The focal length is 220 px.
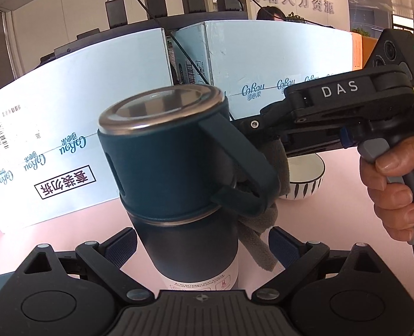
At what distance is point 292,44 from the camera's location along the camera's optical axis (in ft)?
1.209

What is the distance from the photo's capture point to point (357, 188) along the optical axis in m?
0.335

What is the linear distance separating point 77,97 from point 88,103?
0.022m

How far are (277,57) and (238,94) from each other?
114 mm

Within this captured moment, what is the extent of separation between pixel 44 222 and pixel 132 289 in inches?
16.80

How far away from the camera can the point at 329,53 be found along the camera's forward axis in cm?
41.9

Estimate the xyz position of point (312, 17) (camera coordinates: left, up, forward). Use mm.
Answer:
(-2382, 3419, 3679)

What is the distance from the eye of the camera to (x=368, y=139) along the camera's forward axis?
123 millimetres

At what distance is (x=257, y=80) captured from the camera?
1.240 ft

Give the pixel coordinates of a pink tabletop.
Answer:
(321, 217)

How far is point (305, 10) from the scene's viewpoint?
3546 mm

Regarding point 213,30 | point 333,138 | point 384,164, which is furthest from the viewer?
point 213,30

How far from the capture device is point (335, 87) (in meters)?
0.094

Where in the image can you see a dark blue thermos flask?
(171,170)

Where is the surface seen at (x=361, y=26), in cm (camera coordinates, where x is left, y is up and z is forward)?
(-401.9, 375.9, 374.8)

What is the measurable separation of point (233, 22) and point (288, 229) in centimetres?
33.4

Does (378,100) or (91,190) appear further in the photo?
(91,190)

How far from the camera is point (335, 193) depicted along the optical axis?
33.4 centimetres

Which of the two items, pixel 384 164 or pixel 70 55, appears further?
pixel 70 55
